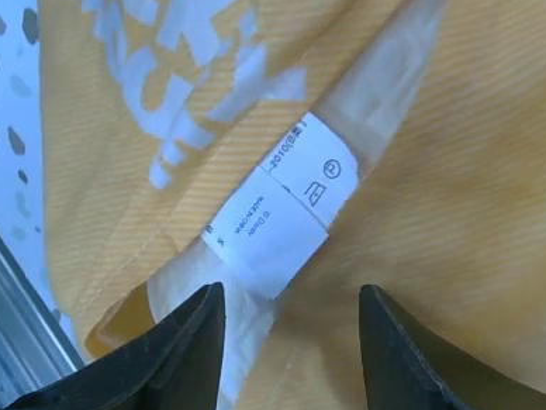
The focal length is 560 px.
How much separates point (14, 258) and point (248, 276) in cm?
28.6

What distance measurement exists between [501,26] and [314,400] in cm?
11.3

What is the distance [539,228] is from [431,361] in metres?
0.06

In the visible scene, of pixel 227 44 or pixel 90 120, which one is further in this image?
pixel 90 120

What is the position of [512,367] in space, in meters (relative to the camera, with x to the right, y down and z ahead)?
(0.060, 0.041, 0.134)

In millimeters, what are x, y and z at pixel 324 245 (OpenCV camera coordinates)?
(14, 11, 146)

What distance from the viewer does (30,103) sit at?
0.35 meters

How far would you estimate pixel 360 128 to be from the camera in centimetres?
14.0

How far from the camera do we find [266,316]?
159 mm

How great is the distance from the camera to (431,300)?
0.14 meters

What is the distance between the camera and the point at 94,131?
0.19 meters

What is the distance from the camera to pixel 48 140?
20.2 centimetres

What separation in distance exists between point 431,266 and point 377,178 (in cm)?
2.6

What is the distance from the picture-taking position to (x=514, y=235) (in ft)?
0.42

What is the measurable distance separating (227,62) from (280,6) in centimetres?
1.9

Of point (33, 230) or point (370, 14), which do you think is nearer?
point (370, 14)

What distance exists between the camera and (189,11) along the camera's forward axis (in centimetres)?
14.9

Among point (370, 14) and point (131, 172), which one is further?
point (131, 172)

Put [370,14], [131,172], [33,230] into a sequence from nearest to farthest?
[370,14], [131,172], [33,230]

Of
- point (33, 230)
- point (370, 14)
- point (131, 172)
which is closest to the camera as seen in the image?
point (370, 14)

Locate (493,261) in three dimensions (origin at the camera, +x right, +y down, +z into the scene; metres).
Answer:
(0.053, 0.014, 0.131)

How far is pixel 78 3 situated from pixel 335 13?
0.10 m

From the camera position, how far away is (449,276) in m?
0.14
